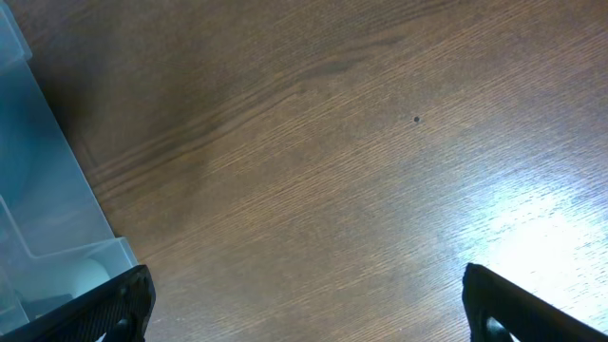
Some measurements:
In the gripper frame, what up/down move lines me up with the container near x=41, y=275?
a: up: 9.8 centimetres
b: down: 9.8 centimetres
b
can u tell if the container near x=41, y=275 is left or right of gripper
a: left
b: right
a
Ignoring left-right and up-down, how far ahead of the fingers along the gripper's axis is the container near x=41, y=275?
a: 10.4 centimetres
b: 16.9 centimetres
a
